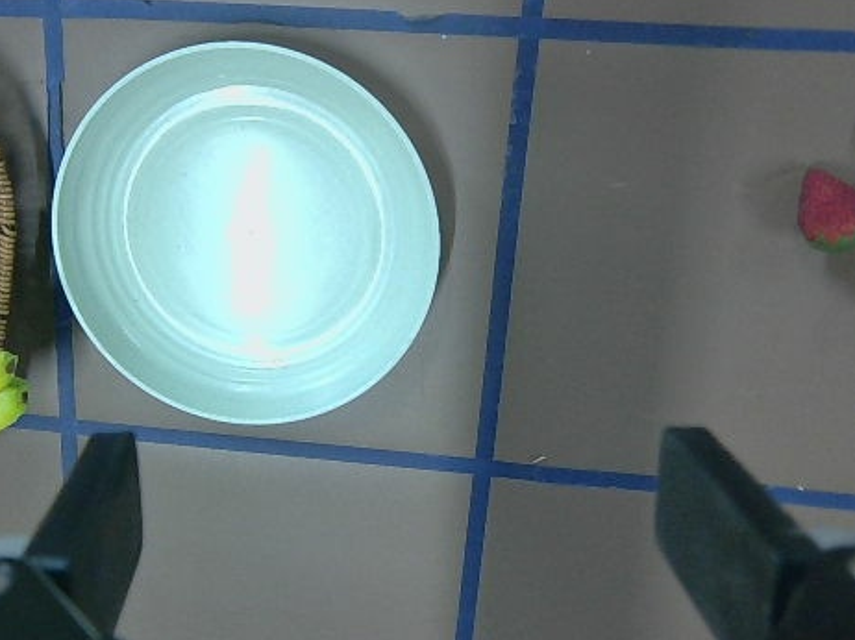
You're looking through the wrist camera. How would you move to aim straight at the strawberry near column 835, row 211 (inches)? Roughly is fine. right 8 inches, up 0 inches
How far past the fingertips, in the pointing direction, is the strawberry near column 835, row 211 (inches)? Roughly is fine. 10 inches
